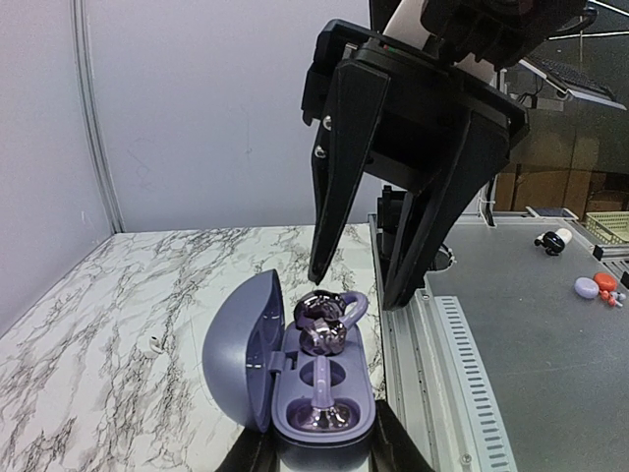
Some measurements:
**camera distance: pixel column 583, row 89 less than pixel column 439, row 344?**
no

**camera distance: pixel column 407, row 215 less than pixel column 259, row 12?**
yes

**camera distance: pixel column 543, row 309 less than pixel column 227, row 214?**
yes

